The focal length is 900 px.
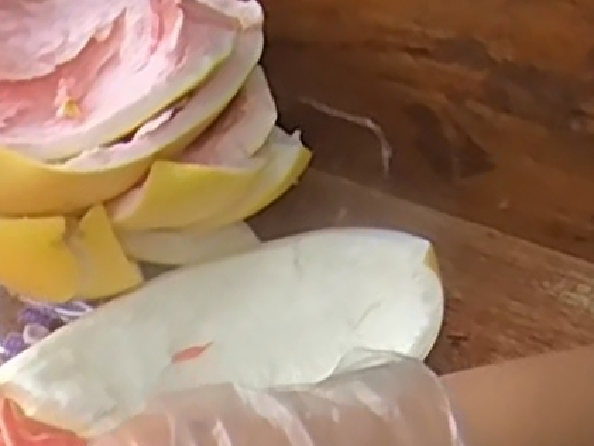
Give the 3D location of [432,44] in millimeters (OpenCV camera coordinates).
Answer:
(53, -69, 359)

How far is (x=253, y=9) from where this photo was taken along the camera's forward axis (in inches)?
14.04

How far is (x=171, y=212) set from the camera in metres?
0.321

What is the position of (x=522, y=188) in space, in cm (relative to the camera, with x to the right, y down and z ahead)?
(9.7, -1.4, 38.9)

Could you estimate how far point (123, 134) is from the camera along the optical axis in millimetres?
308

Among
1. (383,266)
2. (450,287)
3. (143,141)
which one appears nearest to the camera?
(143,141)

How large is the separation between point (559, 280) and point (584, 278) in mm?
11

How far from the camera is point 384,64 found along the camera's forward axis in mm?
379

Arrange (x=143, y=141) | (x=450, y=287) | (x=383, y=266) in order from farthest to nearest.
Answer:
1. (x=450, y=287)
2. (x=383, y=266)
3. (x=143, y=141)

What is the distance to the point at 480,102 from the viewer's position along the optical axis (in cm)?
36.8

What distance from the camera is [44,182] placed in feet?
0.975

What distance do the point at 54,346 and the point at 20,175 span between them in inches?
2.81

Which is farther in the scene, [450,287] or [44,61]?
[450,287]

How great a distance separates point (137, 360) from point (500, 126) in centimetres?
17.4

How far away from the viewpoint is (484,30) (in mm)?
345

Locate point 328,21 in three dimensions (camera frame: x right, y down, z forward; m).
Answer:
(0.013, -0.082, 0.379)

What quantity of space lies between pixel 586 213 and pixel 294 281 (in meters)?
0.127

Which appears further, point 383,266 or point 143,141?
point 383,266

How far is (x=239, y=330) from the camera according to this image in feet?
1.182

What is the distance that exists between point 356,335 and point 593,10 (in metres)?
0.143

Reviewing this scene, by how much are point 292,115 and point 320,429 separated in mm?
223

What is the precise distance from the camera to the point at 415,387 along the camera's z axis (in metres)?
0.220
